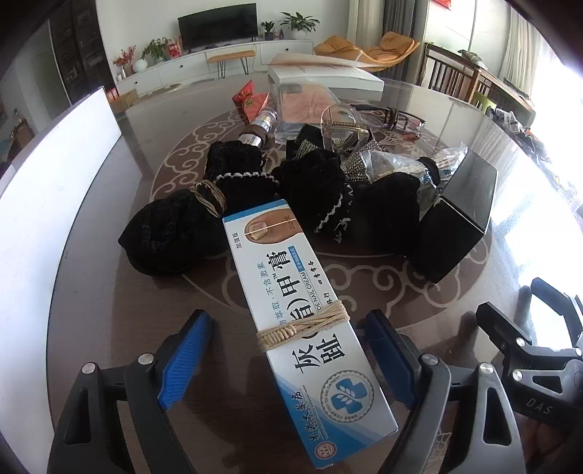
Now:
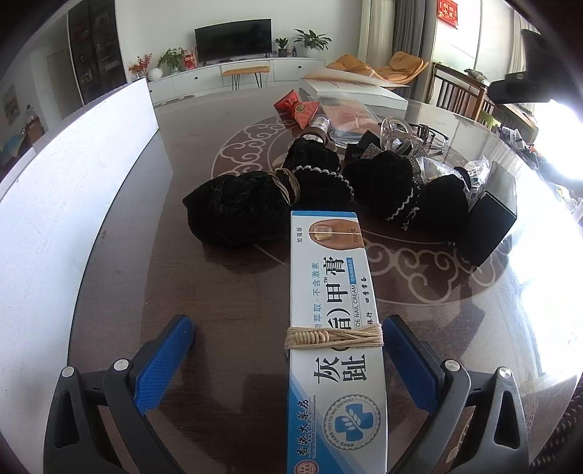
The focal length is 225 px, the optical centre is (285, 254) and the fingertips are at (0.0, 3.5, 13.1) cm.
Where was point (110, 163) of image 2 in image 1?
[68, 184]
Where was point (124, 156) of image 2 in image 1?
[83, 174]
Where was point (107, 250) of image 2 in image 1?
[70, 270]
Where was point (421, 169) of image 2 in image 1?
[365, 166]
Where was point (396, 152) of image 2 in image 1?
[338, 147]
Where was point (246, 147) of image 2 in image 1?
[189, 153]
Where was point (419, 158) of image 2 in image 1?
[366, 153]
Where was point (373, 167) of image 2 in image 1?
[293, 173]
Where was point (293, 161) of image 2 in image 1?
[213, 171]
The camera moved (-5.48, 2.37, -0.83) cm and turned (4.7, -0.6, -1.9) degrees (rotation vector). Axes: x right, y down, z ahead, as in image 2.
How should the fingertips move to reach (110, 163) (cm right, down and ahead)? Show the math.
Match in image 1: (68, 184)
Lens distortion: too large to triangulate
Depth by eye ≈ 17.3 cm
Right of the camera ≈ -19.0 cm
Down from the camera ≈ -9.9 cm
Offset = (right, down, depth) − fingertips = (-19.0, -9.9, 17.3) − (0.0, 3.5, 13.1) = (-19.0, -13.4, 4.2) cm
Between the fingers? no
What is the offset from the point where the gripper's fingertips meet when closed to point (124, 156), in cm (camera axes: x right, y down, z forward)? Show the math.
Match in image 1: (83, 174)
Lens distortion: too large to triangulate
Depth by eye ≈ 20.1 cm
Right of the camera ≈ -19.5 cm
Down from the camera ≈ -11.8 cm
Offset = (right, down, depth) − fingertips = (-19.5, -11.8, 20.1) − (0.0, 3.5, 13.1) = (-19.5, -15.3, 7.0) cm
Between the fingers? no
